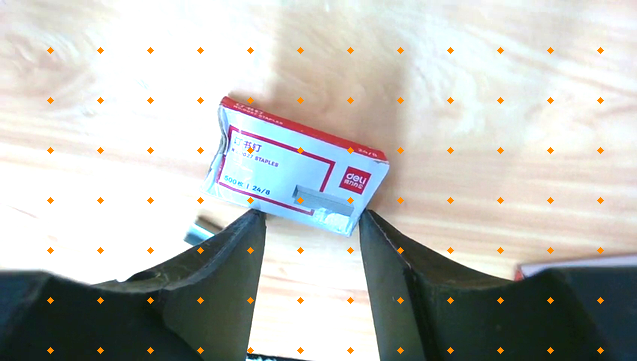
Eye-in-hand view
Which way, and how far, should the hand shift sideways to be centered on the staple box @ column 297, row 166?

7 millimetres to the left

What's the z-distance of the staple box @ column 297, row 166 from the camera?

roughly 128 millimetres

